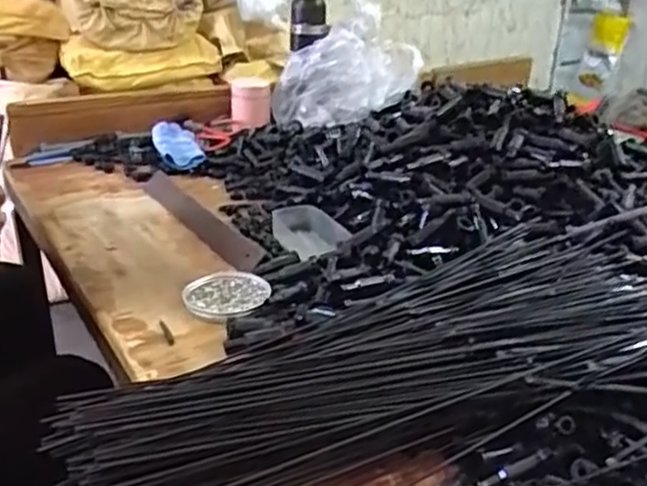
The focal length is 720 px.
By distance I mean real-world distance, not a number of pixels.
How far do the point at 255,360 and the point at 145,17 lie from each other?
64.52 inches

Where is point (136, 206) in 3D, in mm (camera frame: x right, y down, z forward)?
(-257, -50, 993)

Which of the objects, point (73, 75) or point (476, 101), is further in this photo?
point (73, 75)

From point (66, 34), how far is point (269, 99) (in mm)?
1333

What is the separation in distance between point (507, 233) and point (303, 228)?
25.2cm

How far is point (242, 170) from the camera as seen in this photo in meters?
1.066

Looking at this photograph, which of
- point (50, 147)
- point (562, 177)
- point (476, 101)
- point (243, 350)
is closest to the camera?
point (243, 350)

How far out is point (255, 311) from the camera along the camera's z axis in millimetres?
730

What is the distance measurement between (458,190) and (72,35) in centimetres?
164.9

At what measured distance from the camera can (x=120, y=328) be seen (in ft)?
2.327

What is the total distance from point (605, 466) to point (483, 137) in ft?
1.658

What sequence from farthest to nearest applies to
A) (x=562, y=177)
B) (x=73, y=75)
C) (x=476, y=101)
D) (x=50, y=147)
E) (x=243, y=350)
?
1. (x=73, y=75)
2. (x=50, y=147)
3. (x=476, y=101)
4. (x=562, y=177)
5. (x=243, y=350)

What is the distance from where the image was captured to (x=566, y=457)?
53.1cm

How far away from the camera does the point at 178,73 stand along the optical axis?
2.186 metres

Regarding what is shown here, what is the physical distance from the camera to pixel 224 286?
776 millimetres

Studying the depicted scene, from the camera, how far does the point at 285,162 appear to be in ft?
3.443

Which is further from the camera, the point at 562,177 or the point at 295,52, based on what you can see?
the point at 295,52

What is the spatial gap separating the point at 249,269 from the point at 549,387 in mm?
371

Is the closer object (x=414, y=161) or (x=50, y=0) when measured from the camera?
(x=414, y=161)

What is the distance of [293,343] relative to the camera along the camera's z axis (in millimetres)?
663

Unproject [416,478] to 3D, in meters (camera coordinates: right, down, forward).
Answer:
(0.069, 0.174, 0.532)

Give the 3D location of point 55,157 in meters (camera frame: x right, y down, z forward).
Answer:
(-0.420, -0.134, 1.131)

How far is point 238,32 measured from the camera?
2.173m
